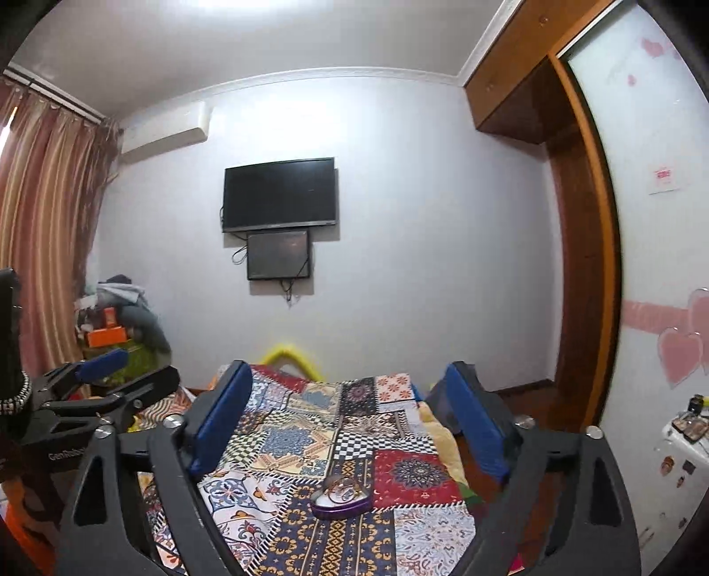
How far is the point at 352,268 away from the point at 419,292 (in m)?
0.45

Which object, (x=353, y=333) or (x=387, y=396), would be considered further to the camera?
(x=353, y=333)

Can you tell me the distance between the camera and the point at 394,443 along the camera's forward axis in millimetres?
615

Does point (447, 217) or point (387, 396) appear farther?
point (447, 217)

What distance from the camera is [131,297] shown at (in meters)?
1.47

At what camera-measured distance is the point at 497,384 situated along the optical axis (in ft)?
5.71

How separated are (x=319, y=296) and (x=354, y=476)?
128.6 centimetres

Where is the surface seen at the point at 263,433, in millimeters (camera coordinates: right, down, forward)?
(-209, 359, 612)

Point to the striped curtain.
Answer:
(40, 247)

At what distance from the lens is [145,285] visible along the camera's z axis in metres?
1.65

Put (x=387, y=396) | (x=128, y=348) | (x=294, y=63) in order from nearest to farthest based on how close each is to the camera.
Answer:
(x=387, y=396)
(x=128, y=348)
(x=294, y=63)

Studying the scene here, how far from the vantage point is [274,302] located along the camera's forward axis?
1679 mm

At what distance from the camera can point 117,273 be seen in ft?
5.34

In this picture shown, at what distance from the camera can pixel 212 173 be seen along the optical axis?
1625mm

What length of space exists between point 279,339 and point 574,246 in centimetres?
218.0

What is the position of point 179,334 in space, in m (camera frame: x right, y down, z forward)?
(-1.177, 0.292, 1.675)

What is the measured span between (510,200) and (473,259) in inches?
22.60

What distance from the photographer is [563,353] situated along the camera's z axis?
1.57 meters
